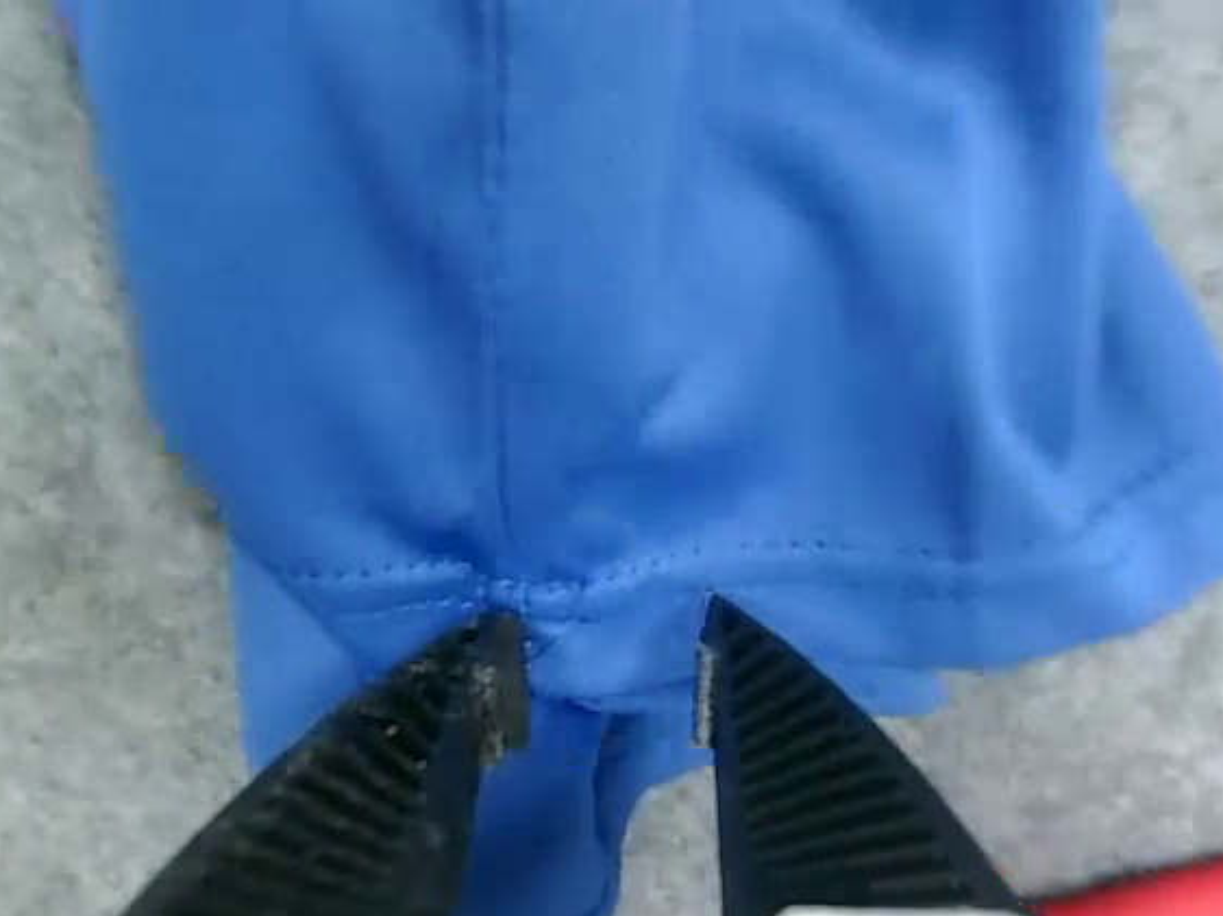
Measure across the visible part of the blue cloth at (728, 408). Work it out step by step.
True span: about 12.2 cm
Edge pixels: (234, 546), (1177, 283)
Apparent span = sqrt((1177 - 234)^2 + (546 - 283)^2) = 979 px
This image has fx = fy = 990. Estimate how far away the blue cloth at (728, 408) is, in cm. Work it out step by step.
Depth = focal length * true span / apparent span = 990 * 12.2 / 979 = 12.3 cm
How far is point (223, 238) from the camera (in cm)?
11.0
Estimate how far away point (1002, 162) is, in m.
0.112
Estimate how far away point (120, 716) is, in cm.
14.3
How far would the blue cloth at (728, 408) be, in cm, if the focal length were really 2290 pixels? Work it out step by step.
Depth = focal length * true span / apparent span = 2290 * 12.2 / 979 = 28.5 cm
